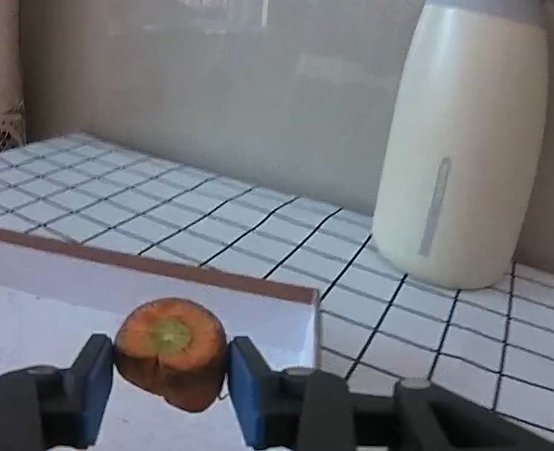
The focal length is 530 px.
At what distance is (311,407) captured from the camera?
0.087m

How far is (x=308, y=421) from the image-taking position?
0.082 meters

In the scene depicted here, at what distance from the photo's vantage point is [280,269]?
420mm

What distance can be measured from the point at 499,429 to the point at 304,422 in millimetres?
33

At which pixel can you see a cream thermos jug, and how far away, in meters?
(464, 122), 0.378 meters

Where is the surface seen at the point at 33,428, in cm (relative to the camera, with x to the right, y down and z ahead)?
(-3.6, 3.1, 7.0)

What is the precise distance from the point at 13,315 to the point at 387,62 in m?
0.402

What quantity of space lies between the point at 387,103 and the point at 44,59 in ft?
1.589

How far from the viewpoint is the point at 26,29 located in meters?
0.684

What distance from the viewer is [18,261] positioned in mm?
319

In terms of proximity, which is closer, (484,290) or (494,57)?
(494,57)

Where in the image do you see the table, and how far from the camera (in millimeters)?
(156,201), 505 millimeters

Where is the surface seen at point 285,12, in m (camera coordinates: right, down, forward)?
(0.015, -0.220, 0.526)

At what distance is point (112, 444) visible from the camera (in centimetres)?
23.3

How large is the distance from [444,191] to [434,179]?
1.1cm

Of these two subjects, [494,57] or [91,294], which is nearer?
[91,294]

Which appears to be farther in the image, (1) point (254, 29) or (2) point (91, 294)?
(1) point (254, 29)

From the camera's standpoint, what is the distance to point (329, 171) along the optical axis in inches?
22.09

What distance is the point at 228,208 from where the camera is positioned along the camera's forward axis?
51.2cm
